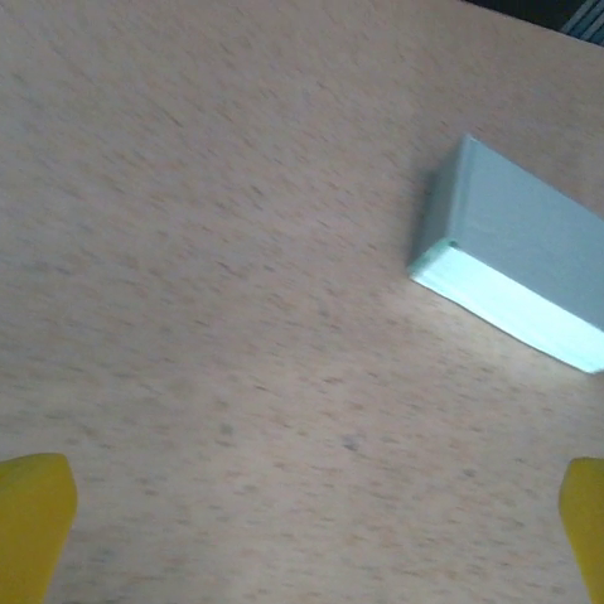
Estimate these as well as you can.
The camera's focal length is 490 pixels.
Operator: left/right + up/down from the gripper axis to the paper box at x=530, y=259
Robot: right 130 millimetres / down 40 millimetres
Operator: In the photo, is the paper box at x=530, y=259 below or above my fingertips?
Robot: above
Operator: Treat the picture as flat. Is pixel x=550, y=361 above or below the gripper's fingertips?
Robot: above
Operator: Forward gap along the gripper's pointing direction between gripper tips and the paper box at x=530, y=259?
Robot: 214 millimetres
